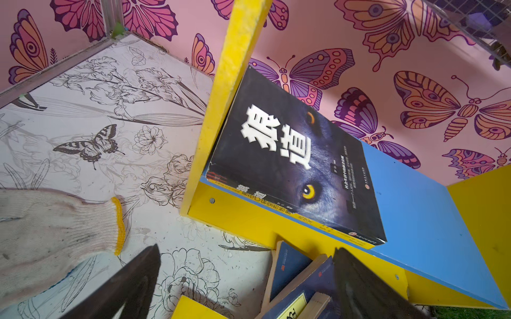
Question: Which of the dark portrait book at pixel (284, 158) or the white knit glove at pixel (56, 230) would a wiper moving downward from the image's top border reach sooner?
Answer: the dark portrait book

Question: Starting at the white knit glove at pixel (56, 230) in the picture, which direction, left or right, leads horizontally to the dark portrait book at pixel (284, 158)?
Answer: right

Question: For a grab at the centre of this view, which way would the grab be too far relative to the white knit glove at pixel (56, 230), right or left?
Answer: right

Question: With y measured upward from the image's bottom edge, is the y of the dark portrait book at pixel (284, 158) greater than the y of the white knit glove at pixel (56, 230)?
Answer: yes

